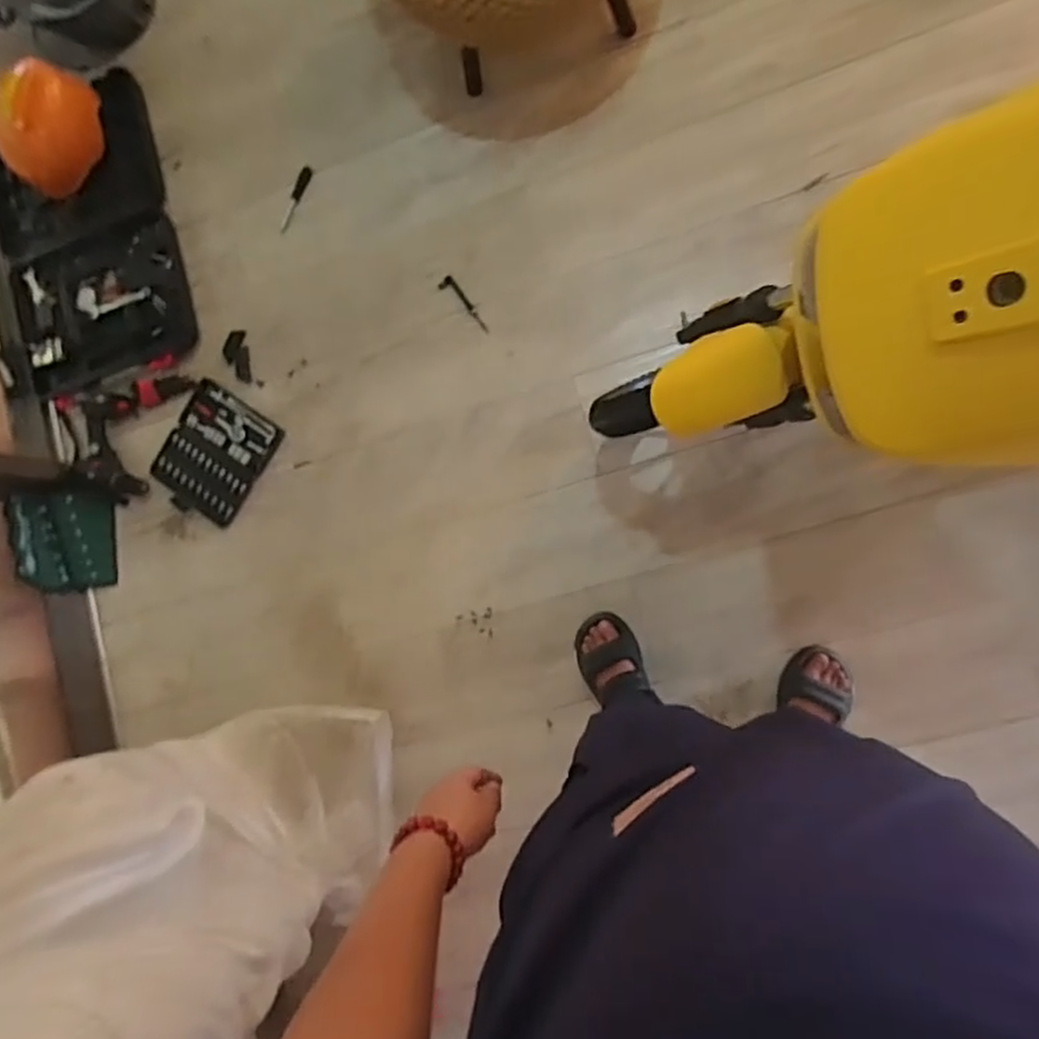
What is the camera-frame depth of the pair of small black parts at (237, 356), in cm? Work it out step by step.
Edges: (237, 330), (243, 383)
Real size across the line of sight ≈ 11.4 cm
Size in the image = √((243 − 237)² + (383 − 330)²) = 53 px
Focal length ≈ 710 px
Distance from the camera = focal length × real size ÷ size in the image = 710 × 11.4 ÷ 53 = 152.7 cm
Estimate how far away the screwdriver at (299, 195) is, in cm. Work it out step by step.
Edges: (311, 167), (280, 230)
Real size across the line of sight ≈ 14.9 cm
Size in the image = √((311 − 280)² + (230 − 167)²) = 70 px
Distance from the camera = focal length × real size ÷ size in the image = 710 × 14.9 ÷ 70 = 151.1 cm
